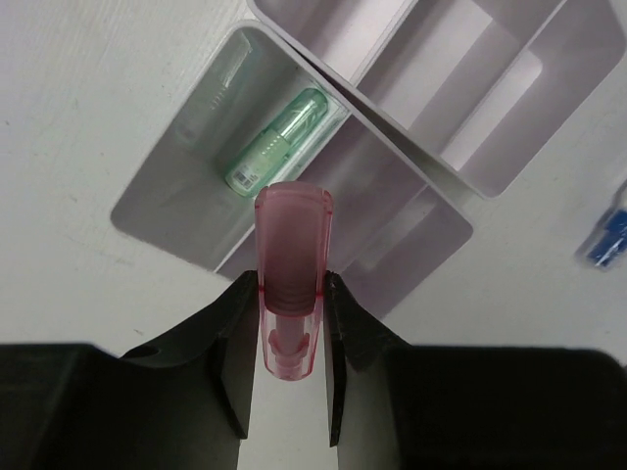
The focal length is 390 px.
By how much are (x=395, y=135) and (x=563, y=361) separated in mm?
148

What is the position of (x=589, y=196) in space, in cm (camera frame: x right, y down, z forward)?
(20.0, -3.0, 26.9)

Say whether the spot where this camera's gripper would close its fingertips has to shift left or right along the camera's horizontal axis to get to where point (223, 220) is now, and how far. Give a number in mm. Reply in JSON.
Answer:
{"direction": "left", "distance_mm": 41}

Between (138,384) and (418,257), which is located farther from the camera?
(418,257)

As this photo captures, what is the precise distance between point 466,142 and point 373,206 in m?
0.075

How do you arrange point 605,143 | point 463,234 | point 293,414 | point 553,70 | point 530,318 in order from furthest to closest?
1. point 293,414
2. point 530,318
3. point 605,143
4. point 553,70
5. point 463,234

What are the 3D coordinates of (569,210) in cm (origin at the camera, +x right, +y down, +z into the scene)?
(18.9, -2.1, 27.3)

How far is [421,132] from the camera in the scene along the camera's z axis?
257 millimetres

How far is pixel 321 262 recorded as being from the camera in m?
0.139

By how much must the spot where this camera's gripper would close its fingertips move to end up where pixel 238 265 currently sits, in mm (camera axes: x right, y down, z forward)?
(-27, -4, 34)

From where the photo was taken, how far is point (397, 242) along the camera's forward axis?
28.4 centimetres

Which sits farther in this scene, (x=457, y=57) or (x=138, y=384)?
(x=457, y=57)

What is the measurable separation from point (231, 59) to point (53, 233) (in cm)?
24.5

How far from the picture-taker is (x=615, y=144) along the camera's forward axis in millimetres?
256

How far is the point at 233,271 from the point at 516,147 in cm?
17.3

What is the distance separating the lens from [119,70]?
0.842 feet

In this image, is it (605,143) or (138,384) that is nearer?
(138,384)

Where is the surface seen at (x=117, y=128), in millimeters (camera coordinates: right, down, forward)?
(-134, -78, 270)

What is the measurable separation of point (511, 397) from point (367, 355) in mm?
41

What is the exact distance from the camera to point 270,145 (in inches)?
9.98

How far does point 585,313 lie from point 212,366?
0.331 m

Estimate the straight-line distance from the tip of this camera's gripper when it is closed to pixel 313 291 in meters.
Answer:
0.011

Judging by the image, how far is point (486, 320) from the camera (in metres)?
0.305

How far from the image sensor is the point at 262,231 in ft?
0.439

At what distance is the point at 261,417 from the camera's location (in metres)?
0.350

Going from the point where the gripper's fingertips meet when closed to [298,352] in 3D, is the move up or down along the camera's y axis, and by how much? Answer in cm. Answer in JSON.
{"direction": "down", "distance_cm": 2.9}

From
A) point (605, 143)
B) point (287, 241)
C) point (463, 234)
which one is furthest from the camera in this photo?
point (605, 143)
